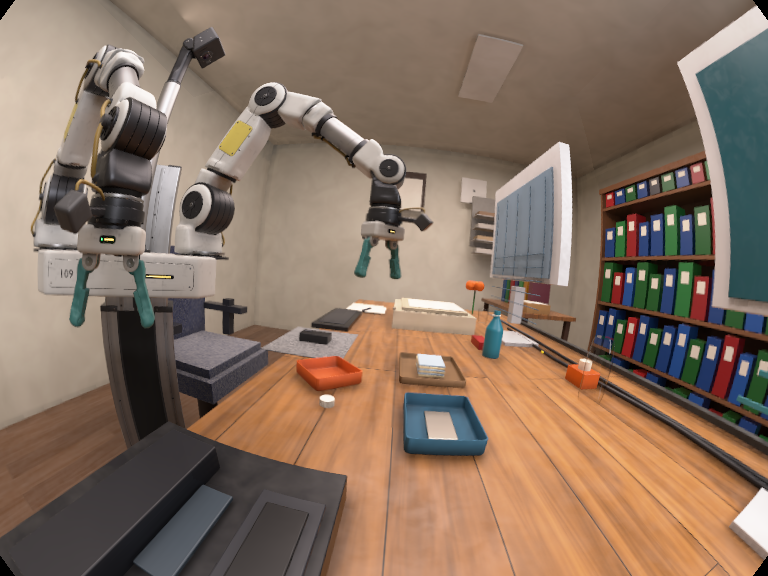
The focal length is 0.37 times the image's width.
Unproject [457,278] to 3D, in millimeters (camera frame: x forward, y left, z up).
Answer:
(3823, -1020, 132)

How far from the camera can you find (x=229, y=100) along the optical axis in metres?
2.403

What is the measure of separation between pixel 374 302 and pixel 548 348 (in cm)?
146.1

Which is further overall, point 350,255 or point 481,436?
point 350,255

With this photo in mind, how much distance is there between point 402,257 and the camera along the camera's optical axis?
12.622 feet

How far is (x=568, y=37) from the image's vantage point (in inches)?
43.60

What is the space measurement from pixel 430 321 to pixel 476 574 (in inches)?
47.74

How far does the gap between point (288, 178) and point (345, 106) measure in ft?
5.162

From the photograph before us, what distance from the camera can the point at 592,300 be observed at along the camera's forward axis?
3.189 meters

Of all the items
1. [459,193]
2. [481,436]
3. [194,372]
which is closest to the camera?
[481,436]

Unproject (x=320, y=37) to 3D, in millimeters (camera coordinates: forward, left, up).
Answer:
(1562, 500, 1972)

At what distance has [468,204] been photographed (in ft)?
12.274

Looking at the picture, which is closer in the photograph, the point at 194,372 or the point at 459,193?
the point at 194,372

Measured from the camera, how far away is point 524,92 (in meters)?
1.962

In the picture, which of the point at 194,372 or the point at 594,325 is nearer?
the point at 194,372

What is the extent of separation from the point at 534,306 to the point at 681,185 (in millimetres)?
1778

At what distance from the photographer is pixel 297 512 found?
201mm

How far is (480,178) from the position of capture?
12.146ft

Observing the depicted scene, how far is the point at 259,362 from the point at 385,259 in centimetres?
275.5

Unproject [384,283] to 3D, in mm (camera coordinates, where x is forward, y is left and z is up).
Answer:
(3886, -7, 62)

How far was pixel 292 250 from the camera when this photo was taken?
392.9 cm

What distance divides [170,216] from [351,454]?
71.1 centimetres

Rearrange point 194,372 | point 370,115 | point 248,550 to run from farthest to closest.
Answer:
point 370,115 > point 194,372 > point 248,550
